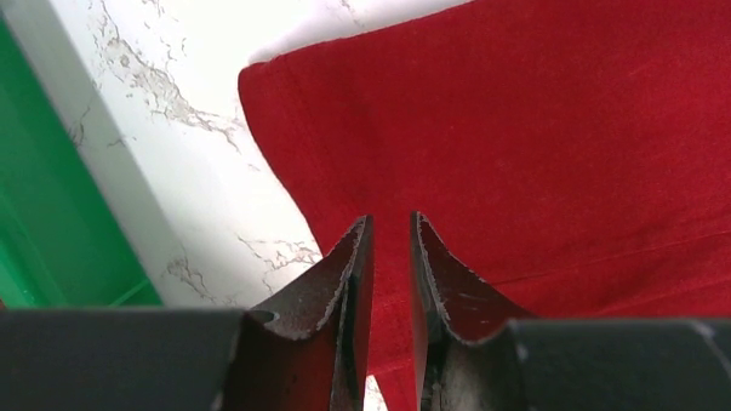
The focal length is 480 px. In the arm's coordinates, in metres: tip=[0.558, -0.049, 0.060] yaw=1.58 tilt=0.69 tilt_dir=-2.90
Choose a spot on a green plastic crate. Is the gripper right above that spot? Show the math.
Green plastic crate: at (66, 252)
Spot straight below the gripper: (408, 193)
Error right in the image ≈ -0.124 m
Error up in the image ≈ -0.019 m
Image right, in the arm's axes = (cos(yaw), sin(yaw)) = (cos(1.58), sin(1.58)) = (-0.009, 1.000)
Image up, in the arm's axes = (-sin(yaw), cos(yaw)) = (-1.000, -0.009)
Move = error right · image right + error up · image up = -0.124 · (-0.009, 1.000) + (-0.019) · (-1.000, -0.009) = (0.020, -0.124) m
Goal = tip + move = (0.558, -0.049) + (0.020, -0.124) = (0.578, -0.173) m
Distance to move = √(0.020² + (-0.124)²) = 0.126 m
Lined up (within 0.02 m)? 0.126 ≥ 0.02, so no
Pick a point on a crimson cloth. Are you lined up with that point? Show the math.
Crimson cloth: at (575, 121)
Spot straight below the gripper: (408, 193)
Error right in the image ≈ 0.061 m
Error up in the image ≈ 0.028 m
Image right, in the arm's axes = (cos(yaw), sin(yaw)) = (cos(1.58), sin(1.58)) = (-0.009, 1.000)
Image up, in the arm's axes = (-sin(yaw), cos(yaw)) = (-1.000, -0.009)
Move = error right · image right + error up · image up = 0.061 · (-0.009, 1.000) + 0.028 · (-1.000, -0.009) = (-0.029, 0.061) m
Goal = tip + move = (0.558, -0.049) + (-0.029, 0.061) = (0.529, 0.012) m
Distance to move = √((-0.029)² + 0.061²) = 0.068 m
Lined up (within 0.02 m)? 0.068 ≥ 0.02, so no
